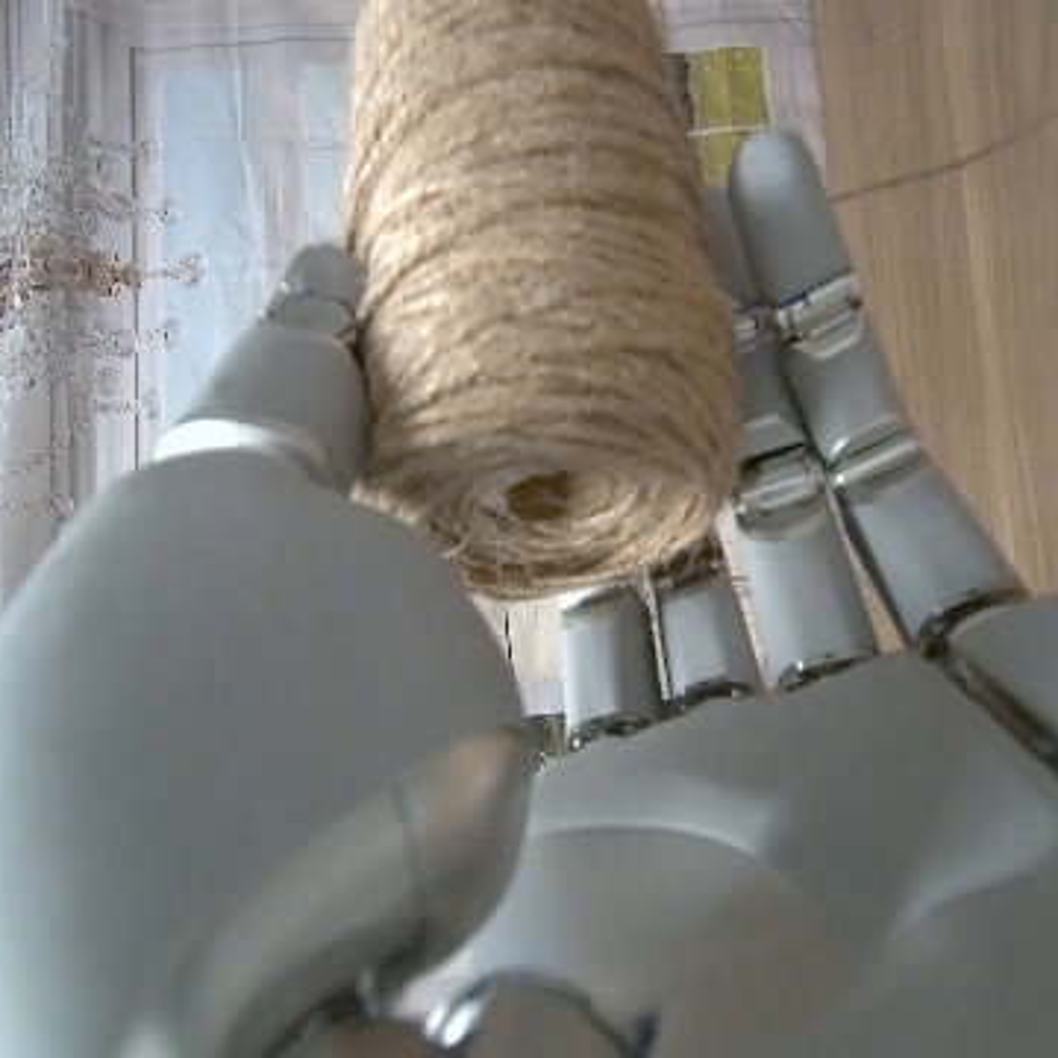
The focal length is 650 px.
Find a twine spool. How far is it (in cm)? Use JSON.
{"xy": [548, 333], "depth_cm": 8.3}
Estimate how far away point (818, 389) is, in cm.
10.7
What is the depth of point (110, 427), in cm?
52.6
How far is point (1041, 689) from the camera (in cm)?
6.7
